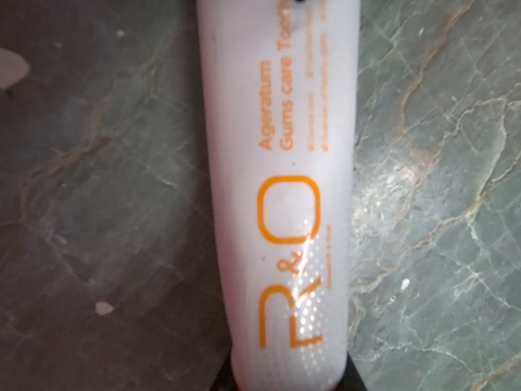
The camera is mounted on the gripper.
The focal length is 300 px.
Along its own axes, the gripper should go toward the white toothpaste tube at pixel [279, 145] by 0.2cm to the left and 6.6cm up.
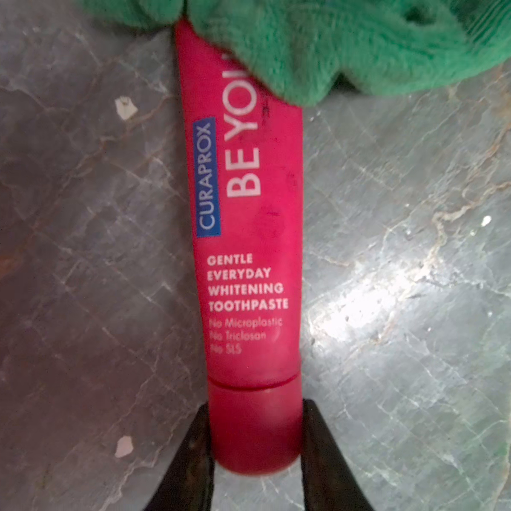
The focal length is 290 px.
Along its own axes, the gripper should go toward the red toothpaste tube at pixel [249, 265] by 0.2cm to the left and 5.0cm up.
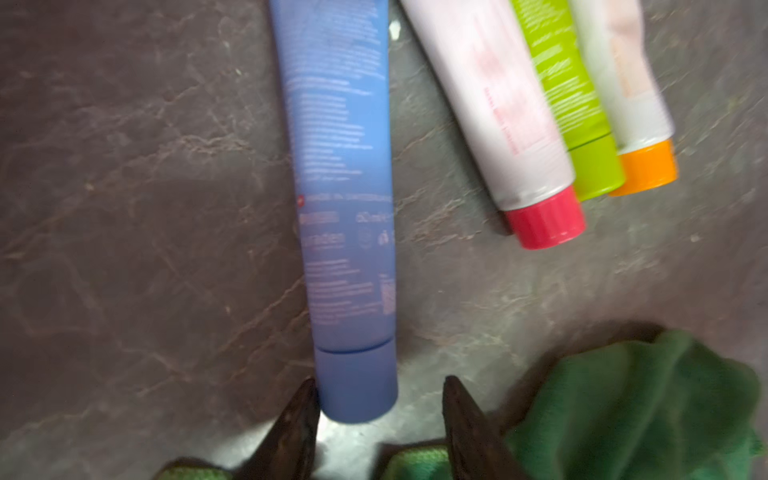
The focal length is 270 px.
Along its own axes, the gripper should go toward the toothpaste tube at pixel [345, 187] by 1.2cm to the left and 6.2cm up.
